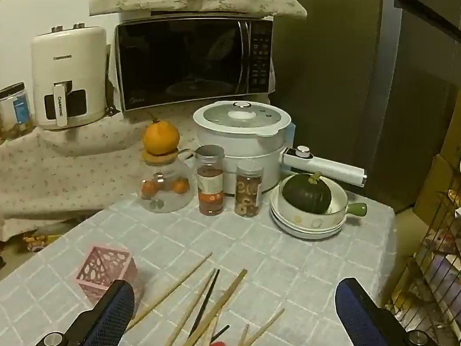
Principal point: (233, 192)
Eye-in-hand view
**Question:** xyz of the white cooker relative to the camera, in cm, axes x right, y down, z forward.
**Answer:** (3.0, -15.8, 55.0)

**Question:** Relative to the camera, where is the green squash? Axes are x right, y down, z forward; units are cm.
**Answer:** (13.6, -2.8, 51.4)

